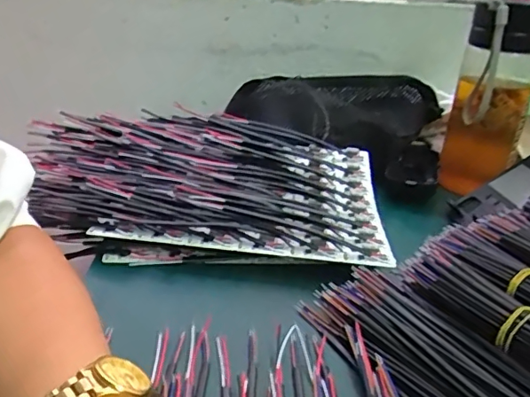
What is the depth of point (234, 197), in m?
0.479
